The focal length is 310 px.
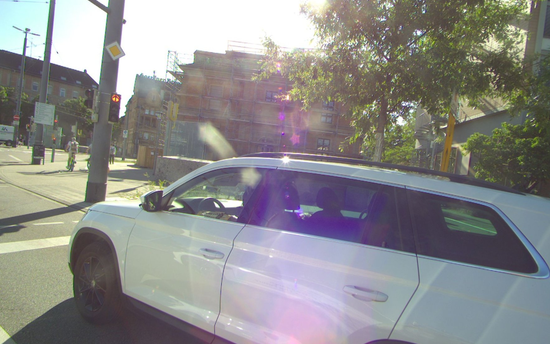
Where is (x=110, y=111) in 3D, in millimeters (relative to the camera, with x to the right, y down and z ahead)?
(-4714, -1671, 9004)

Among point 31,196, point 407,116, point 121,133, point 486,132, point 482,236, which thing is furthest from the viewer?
point 121,133

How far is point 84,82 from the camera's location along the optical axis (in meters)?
81.3

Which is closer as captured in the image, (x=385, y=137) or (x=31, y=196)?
(x=385, y=137)

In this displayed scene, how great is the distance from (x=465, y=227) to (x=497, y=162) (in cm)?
2181

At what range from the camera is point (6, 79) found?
70.4 m

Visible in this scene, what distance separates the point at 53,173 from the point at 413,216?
61.2 ft

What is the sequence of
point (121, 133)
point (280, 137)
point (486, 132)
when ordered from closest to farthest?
point (486, 132) < point (280, 137) < point (121, 133)

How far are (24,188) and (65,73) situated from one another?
85628mm

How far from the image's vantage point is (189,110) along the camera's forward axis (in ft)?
111

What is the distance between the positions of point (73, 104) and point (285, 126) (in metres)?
61.2

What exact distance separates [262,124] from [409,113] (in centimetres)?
2806

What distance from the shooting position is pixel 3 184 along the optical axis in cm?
1130

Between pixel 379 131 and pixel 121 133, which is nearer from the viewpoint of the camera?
pixel 379 131

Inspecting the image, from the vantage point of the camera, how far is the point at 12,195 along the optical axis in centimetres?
908

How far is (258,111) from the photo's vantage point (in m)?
32.8

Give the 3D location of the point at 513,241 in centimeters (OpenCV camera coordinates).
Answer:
(113, 32, 141)

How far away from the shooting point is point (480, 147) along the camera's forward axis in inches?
792

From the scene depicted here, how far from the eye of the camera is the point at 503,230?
1572 mm

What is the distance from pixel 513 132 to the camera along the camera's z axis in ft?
61.6

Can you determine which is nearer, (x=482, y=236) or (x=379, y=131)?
(x=482, y=236)

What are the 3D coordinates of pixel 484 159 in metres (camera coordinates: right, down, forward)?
(13.79, -0.78, 19.72)

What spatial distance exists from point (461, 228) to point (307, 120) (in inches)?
1268
